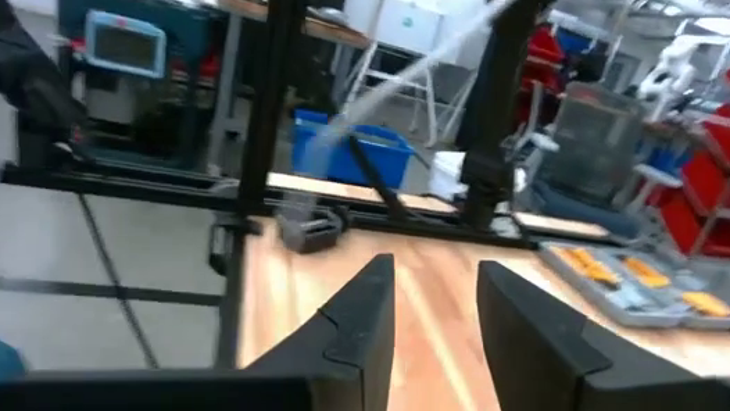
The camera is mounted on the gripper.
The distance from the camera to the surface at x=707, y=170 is 9.1 feet.
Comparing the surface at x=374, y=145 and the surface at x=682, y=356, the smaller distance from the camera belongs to the surface at x=682, y=356.
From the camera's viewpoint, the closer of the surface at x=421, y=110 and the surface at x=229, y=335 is the surface at x=229, y=335.
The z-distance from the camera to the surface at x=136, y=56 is 6.7 feet.
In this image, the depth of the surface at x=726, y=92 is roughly 9.2 feet.
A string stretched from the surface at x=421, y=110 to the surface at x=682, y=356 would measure 15.8 feet.
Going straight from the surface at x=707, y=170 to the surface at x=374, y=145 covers 7.6 feet.
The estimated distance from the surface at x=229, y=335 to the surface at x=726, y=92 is 11.9 feet.
